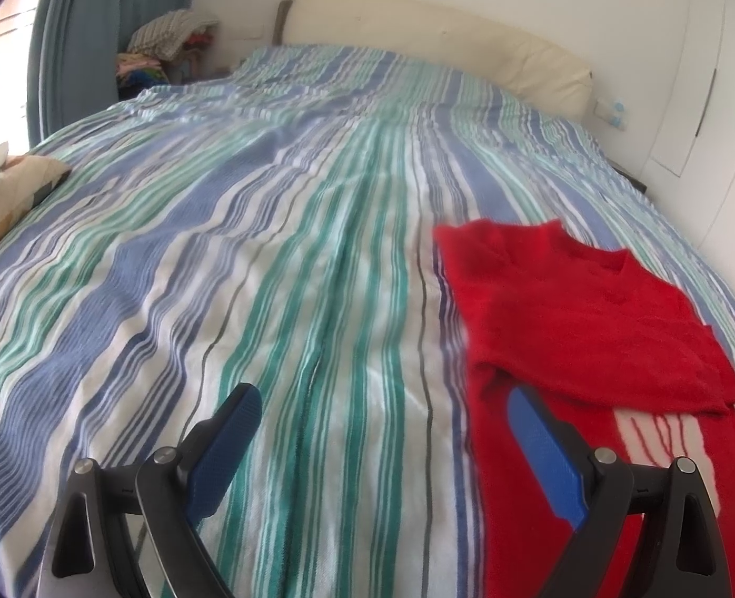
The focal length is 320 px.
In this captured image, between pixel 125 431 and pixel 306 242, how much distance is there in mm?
180

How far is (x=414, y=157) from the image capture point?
18.09 inches

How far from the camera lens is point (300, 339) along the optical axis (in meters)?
0.175

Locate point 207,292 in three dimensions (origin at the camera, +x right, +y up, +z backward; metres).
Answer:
(-0.102, 0.004, -0.189)

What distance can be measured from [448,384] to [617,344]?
15.5cm

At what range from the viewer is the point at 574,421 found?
15.7 centimetres

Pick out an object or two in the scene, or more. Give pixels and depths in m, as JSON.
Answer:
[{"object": "striped bedspread", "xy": [282, 264], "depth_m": 0.218}, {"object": "cream headboard", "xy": [440, 38], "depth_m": 1.147}]

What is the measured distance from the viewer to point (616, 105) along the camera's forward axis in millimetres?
1230

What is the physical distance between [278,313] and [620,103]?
7.166 feet

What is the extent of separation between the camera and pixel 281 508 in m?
0.107

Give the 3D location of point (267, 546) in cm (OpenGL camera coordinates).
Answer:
(-4.0, -9.5, -9.4)

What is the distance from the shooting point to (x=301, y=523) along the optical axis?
104 mm

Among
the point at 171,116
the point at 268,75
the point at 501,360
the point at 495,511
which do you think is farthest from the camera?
the point at 268,75

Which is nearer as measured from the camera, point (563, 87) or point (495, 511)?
point (495, 511)

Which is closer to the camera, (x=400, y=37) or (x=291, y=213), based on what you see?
(x=291, y=213)

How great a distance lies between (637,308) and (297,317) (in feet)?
1.120

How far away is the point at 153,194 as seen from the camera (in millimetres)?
279

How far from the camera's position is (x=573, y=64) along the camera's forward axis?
108.3cm
